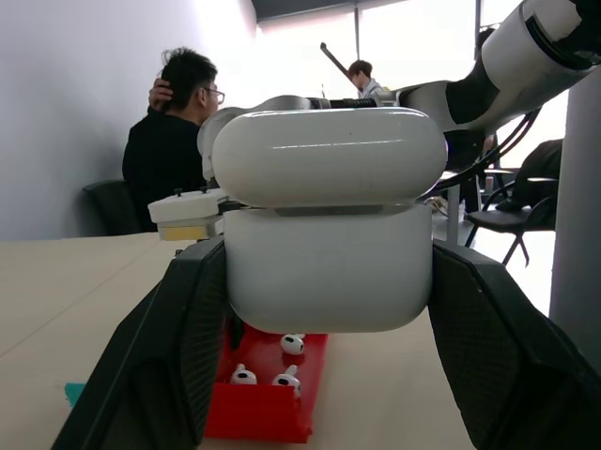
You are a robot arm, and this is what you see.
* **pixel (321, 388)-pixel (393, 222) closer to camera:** pixel (393, 222)
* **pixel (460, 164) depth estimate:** 0.34 m
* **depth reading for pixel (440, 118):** 0.32 m
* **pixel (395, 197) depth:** 0.08 m
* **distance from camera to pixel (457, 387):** 0.08 m
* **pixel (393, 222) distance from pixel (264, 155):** 0.03 m
